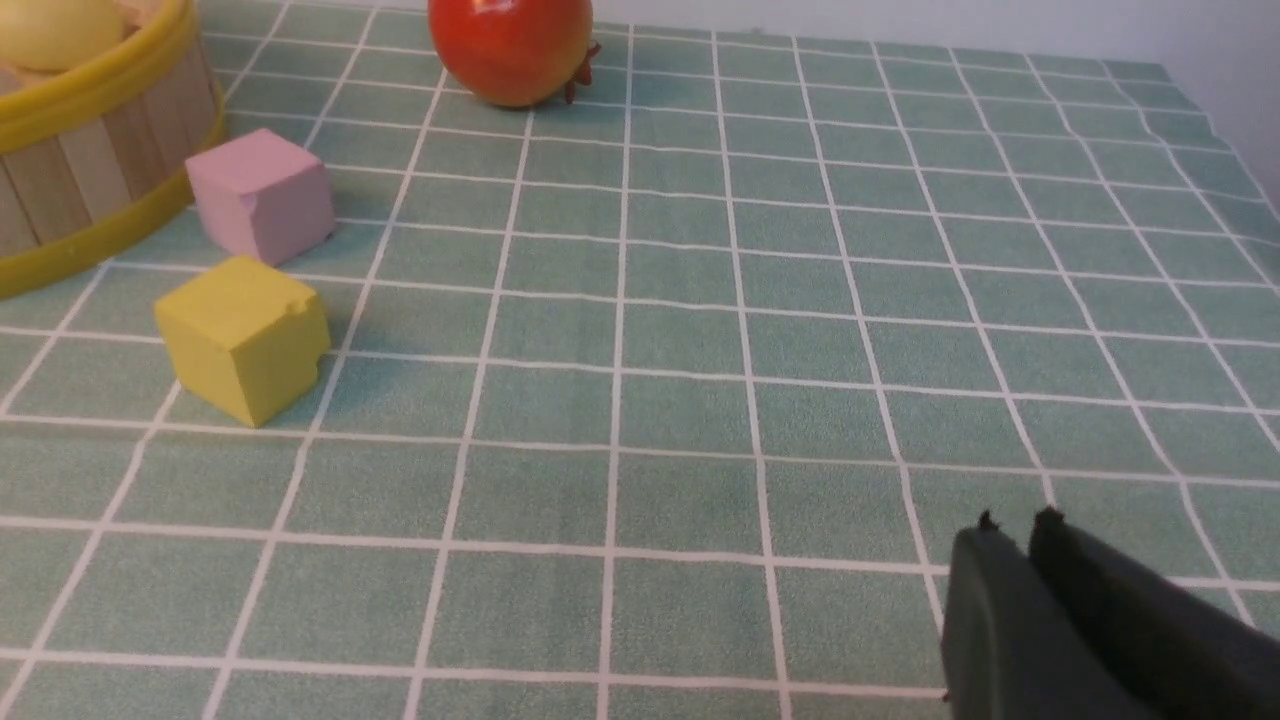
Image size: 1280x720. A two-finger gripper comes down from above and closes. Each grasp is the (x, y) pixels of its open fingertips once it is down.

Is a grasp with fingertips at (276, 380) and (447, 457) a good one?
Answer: No

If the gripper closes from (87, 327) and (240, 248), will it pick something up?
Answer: No

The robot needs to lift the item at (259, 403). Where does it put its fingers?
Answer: [[157, 337], [304, 423]]

